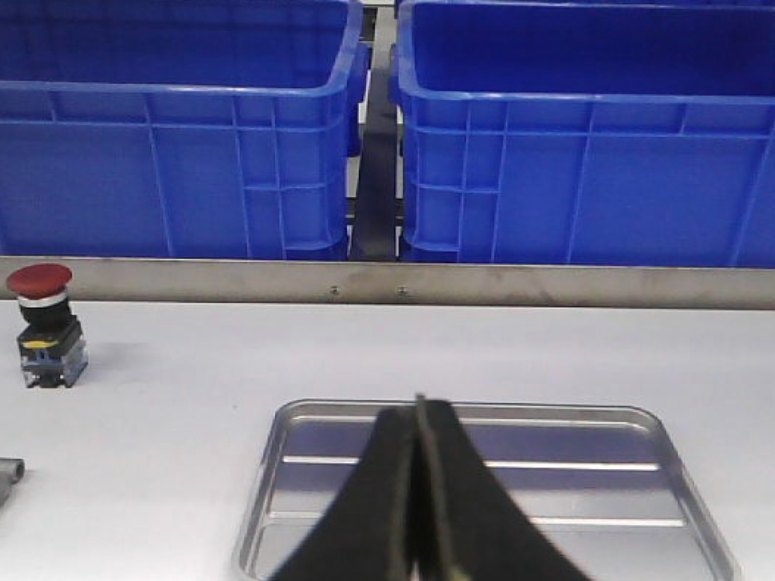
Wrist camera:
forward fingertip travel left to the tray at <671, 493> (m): 0.228
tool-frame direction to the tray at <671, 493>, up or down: down
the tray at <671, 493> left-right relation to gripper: right
